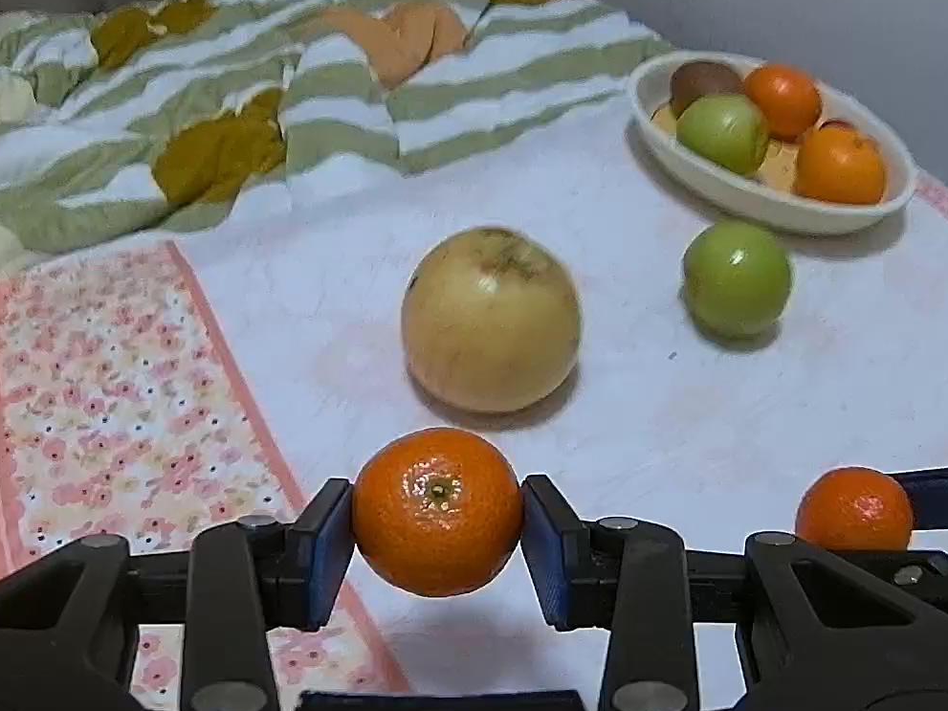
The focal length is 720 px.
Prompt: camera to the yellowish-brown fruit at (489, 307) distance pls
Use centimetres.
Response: about 24.8 cm

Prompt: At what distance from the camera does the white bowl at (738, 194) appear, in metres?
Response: about 0.353 m

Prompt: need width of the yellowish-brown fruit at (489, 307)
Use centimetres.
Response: about 6.6 cm

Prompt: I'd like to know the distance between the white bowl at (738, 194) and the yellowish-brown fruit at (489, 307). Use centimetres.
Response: about 18.8 cm

